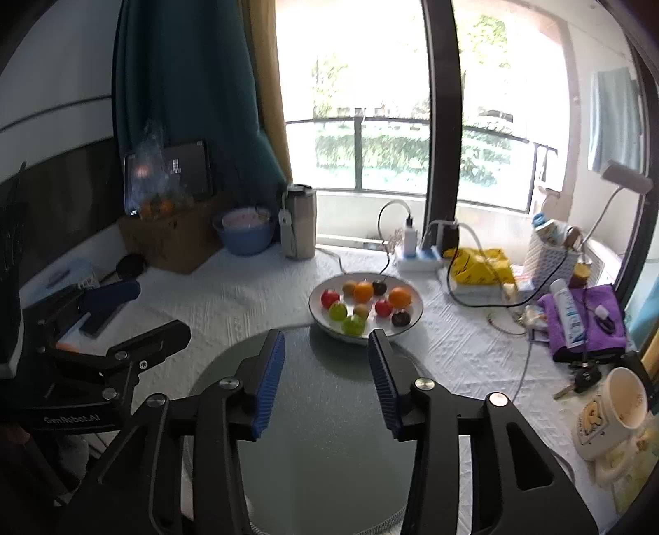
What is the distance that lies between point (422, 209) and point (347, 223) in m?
0.631

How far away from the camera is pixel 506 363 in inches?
10.79

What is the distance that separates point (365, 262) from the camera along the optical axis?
0.553m

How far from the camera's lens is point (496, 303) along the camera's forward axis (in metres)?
0.387

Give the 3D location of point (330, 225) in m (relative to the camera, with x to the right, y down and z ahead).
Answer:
(0.036, -0.369, 2.108)

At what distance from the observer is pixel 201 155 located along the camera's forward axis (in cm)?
57.3

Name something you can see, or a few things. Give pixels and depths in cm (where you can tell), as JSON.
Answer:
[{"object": "white basket", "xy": [552, 257]}, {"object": "mug", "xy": [614, 412]}, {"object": "yellow bag", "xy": [480, 268], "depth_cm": 39.3}, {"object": "round grey-green mat", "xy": [325, 432], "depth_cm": 23.1}, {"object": "white bowl", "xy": [416, 296], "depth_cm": 38.9}]

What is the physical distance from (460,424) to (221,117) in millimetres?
731

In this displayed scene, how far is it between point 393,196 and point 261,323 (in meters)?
1.750

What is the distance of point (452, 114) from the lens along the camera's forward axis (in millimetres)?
435

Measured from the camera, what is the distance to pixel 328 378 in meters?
0.296

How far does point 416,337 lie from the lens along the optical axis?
1.146ft

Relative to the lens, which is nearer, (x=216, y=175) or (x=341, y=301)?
(x=341, y=301)

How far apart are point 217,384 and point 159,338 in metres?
0.069

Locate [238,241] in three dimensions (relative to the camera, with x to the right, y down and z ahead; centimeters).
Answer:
(-19.8, -6.3, 54.7)

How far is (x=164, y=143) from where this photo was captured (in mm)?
502

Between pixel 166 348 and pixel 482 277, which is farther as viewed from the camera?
pixel 482 277

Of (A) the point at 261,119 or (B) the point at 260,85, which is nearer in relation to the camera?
(B) the point at 260,85
